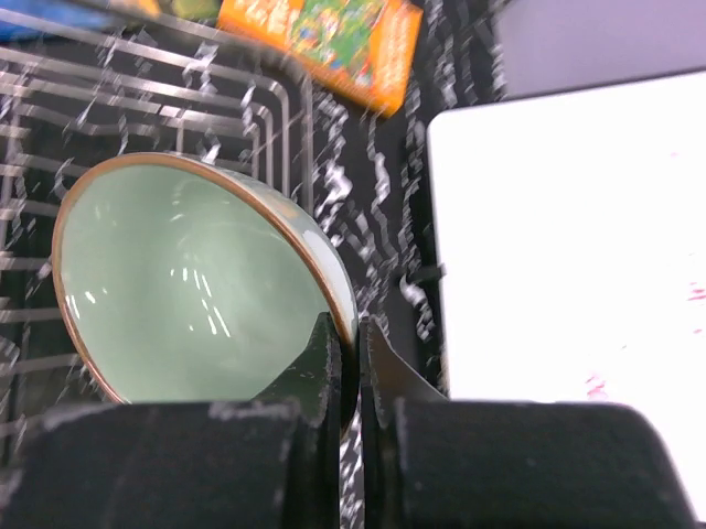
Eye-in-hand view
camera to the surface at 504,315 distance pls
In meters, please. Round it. 0.43
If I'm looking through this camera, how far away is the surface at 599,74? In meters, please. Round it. 0.52
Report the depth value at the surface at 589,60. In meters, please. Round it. 0.53
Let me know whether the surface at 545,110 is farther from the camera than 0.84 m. nope
